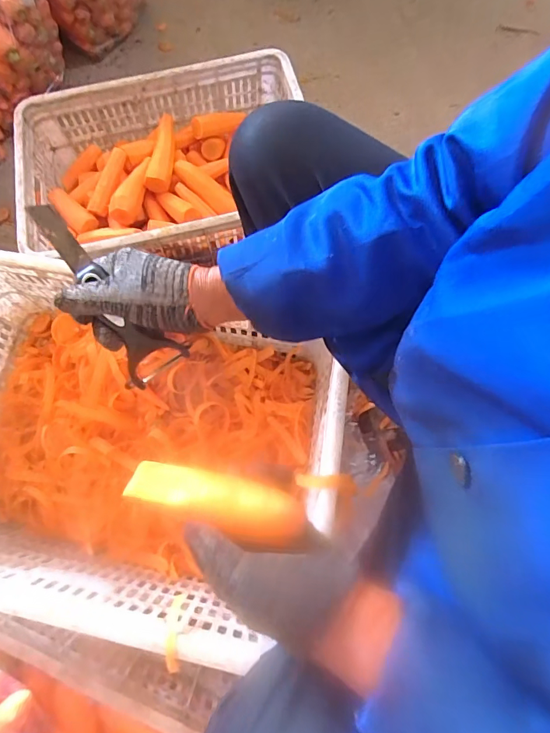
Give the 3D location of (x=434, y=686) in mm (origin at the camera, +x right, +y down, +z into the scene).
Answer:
(93, 187, 284)

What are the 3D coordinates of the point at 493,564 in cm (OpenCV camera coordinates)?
(11.7, 10.4, 25.2)

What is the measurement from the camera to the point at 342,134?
410mm

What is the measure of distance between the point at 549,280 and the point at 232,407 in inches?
22.02

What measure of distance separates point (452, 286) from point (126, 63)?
128.7 cm

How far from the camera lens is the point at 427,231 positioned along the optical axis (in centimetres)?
31.0

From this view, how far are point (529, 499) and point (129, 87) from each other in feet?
2.857

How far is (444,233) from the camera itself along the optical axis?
30.7 cm

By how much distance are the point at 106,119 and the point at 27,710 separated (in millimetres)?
915

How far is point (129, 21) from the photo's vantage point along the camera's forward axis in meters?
1.066

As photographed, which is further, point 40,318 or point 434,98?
point 434,98

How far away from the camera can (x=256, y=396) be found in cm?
72.0

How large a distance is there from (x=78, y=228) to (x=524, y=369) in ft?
2.456

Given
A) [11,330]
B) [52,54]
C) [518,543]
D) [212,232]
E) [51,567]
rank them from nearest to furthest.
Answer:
[518,543] < [51,567] < [212,232] < [11,330] < [52,54]

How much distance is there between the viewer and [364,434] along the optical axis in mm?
773

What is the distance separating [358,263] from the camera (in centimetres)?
33.0

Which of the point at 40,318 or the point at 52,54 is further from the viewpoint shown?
the point at 52,54

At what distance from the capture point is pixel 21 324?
2.478 ft

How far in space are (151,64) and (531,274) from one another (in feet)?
4.417

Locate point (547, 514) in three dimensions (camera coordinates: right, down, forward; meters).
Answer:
(0.129, 0.068, 0.223)

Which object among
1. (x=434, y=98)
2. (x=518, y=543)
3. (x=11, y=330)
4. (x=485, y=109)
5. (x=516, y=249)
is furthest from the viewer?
(x=434, y=98)

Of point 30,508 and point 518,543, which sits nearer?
point 518,543

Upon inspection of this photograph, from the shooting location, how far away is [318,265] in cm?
33.3
